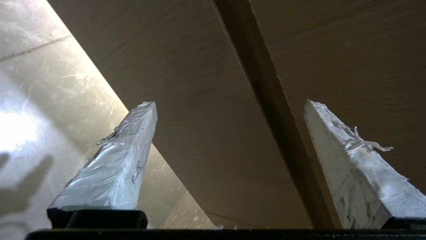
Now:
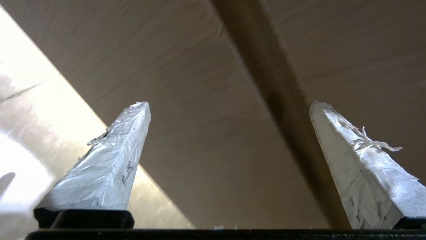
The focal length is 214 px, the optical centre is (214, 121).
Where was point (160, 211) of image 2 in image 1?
[154, 172]
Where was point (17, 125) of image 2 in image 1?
[28, 80]
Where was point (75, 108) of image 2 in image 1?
[80, 70]
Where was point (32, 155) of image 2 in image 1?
[40, 108]
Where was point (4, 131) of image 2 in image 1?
[16, 84]
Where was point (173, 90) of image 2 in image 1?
[168, 46]
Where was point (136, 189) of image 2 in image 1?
hidden
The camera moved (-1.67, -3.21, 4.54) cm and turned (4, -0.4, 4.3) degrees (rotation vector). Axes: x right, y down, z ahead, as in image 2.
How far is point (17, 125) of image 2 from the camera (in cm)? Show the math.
Match in image 1: (28, 80)
Lens distortion: too large to triangulate
Depth ~ 38.2 cm
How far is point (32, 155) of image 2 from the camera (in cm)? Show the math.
Match in image 1: (40, 108)
Lens distortion: small
Without the rotation = (40, 108) rotated by (-4, 0.4, -4.3) degrees = (42, 136)
Parallax in y = 136 - 155 = -19 px
Pixels from centre = 136 - 121 = 15 px
Depth = (focal length * move down - pixels from centre * move ahead) / parallax = (214 * (-3.21) - 15 * 4.54) / (-19) = (-686.94 - 68.1) / (-19) = -755.04 / (-19) = 39.7 cm
